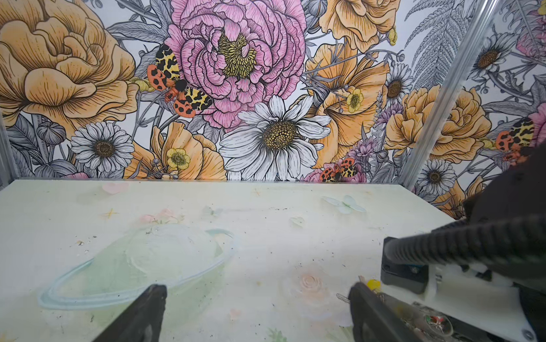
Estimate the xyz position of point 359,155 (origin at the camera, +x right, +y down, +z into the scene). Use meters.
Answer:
(0.298, -0.052, 0.794)

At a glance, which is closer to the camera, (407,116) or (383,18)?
(383,18)

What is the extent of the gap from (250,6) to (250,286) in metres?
0.53

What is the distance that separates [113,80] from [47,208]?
0.27 meters

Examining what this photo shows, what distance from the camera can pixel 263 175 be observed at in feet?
2.27

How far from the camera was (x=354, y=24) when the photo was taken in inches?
23.45

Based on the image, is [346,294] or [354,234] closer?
[346,294]

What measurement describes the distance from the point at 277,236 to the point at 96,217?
34.5 cm

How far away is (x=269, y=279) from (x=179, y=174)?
38.1cm

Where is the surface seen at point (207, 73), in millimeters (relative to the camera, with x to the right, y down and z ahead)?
(-157, -217, 521)

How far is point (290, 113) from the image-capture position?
63.8 cm

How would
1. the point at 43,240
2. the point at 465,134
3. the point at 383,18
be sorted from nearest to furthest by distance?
the point at 43,240
the point at 383,18
the point at 465,134

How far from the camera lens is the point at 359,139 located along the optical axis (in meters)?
0.77

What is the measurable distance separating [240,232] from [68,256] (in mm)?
274

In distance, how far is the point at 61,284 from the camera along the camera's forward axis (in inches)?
10.85

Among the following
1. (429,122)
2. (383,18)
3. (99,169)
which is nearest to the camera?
(99,169)

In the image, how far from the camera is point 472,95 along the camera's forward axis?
2.408ft

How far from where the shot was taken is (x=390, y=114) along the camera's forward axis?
0.76 m

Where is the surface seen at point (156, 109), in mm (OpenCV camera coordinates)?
(-279, -138, 513)

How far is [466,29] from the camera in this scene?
724 mm

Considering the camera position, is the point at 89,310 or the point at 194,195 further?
the point at 194,195

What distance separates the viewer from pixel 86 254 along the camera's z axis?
32.1cm

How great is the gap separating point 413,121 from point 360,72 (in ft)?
0.99
